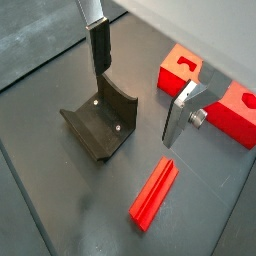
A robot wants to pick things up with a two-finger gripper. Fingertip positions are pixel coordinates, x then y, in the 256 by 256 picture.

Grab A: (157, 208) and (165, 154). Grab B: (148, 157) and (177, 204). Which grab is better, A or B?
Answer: B

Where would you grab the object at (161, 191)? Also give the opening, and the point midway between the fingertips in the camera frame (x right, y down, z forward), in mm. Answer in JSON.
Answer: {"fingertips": [[141, 179], [167, 208]], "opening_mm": 58, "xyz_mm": [51, 87, 275]}

